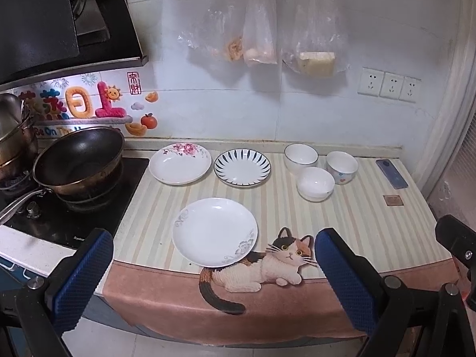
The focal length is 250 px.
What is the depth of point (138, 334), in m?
0.93
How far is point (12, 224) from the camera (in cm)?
58.3
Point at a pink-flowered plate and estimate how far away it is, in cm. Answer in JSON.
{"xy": [180, 163], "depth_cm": 82.3}
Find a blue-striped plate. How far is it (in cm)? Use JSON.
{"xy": [242, 167], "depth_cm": 79.3}
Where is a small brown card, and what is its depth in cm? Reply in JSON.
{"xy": [393, 200], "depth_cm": 61.3}
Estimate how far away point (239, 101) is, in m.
0.76
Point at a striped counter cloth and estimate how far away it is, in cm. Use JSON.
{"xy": [352, 226], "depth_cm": 56.6}
